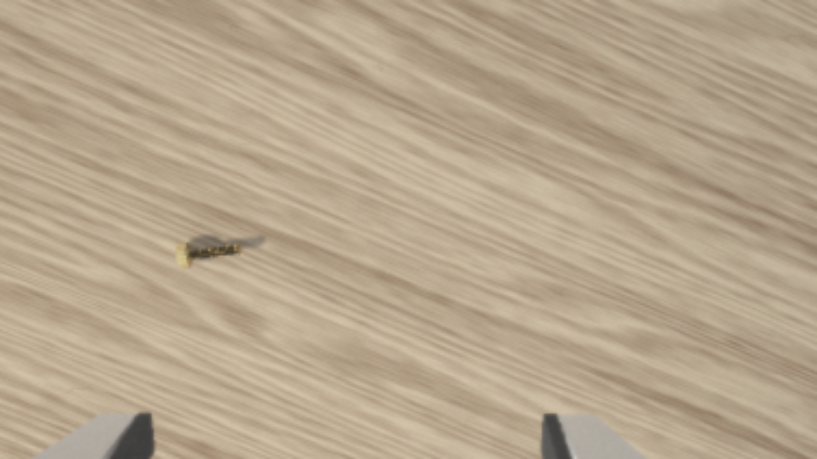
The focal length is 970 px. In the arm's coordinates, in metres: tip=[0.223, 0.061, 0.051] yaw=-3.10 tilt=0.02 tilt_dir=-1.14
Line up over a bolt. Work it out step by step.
Bolt: at (198, 254)
Where the gripper would land: (376, 251)
Offset right in the image: about -0.051 m
Offset up in the image: about 0.000 m
Image right, in the arm's axes = (cos(yaw), sin(yaw)) = (cos(-3.10), sin(-3.10)) = (-0.999, -0.042)
Image up, in the arm's axes = (-sin(yaw), cos(yaw)) = (0.042, -0.999)
Move = offset right * image right + offset up * image up = -0.051 * (-0.999, -0.042) + 0.000 * (0.042, -0.999) = (0.051, 0.002) m
Goal = tip + move = (0.223, 0.061) + (0.051, 0.002) = (0.274, 0.063) m
Distance to move = sqrt(0.051^2 + 0.002^2) = 0.051 m
Lined up to begin with (within 0.02 m)? 0.051 >= 0.02, so no
